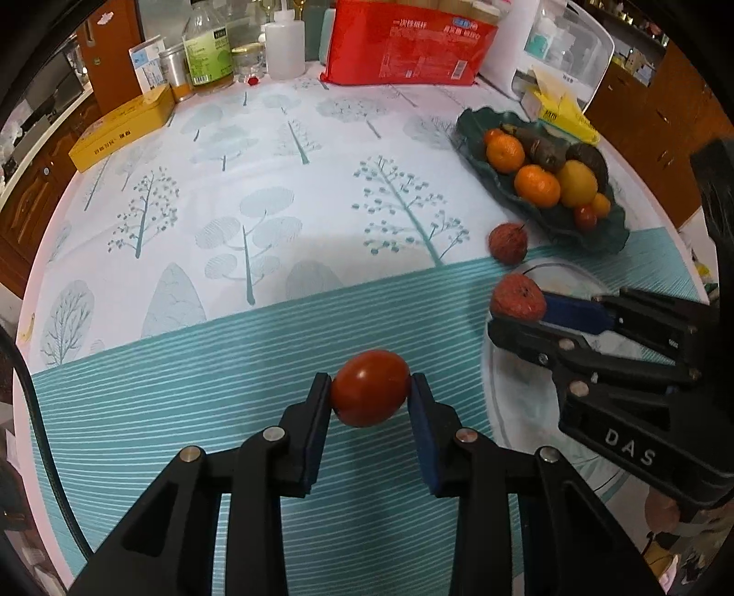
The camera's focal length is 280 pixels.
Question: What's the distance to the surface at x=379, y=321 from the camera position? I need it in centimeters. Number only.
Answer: 16.7

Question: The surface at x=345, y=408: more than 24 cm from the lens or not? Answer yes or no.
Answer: no

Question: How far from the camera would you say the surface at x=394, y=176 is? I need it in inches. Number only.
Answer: 8.8

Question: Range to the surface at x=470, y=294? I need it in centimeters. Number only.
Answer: 18.0

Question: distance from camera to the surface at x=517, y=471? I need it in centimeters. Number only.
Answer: 6.1

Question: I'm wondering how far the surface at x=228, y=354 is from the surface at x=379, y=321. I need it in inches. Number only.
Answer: 3.6

